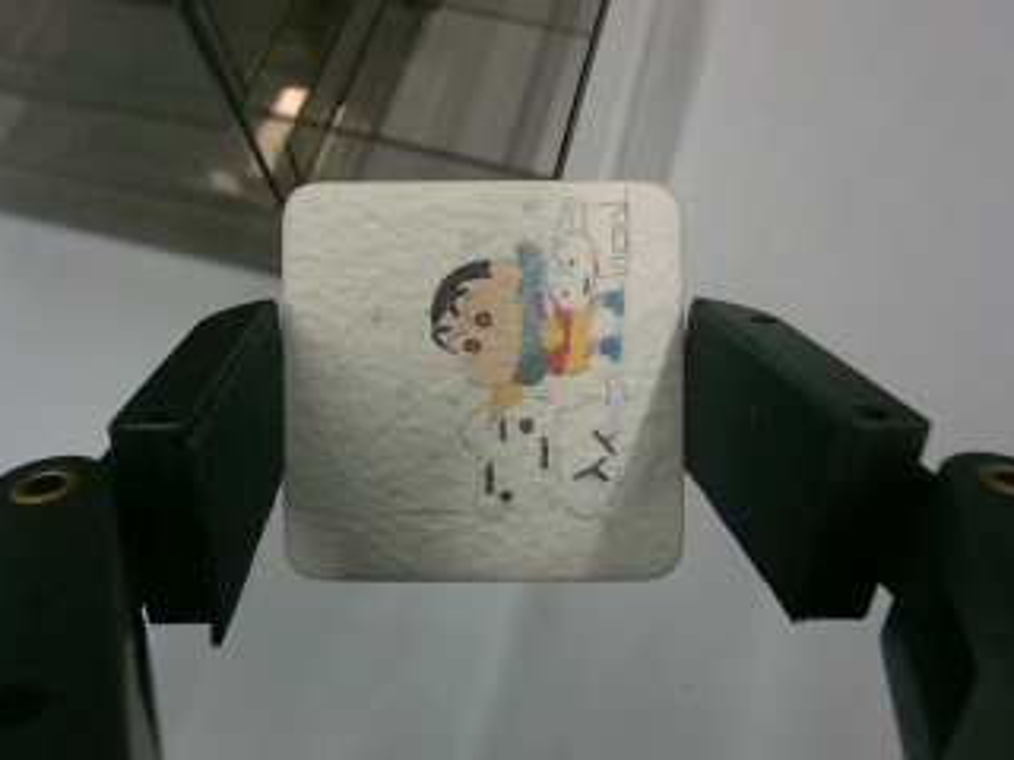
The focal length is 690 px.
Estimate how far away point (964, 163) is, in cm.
21.5
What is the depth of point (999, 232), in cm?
20.6
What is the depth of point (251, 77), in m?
0.152
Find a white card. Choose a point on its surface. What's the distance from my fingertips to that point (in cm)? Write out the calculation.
Where the fingertips would meet: pixel (495, 392), depth ≈ 11.2 cm
White card: pixel (483, 292), depth ≈ 9.6 cm
Ahead = object depth - fingertip depth = 9.6 - 11.2 = -1.6 cm
Right of the fingertips ≈ -0.3 cm
Down from the fingertips ≈ -1.4 cm
Distance = sqrt(ahead^2 + right^2 + down^2) = sqrt((-1.6)^2 + (-0.3)^2 + (-1.4)^2) = 2.1 cm
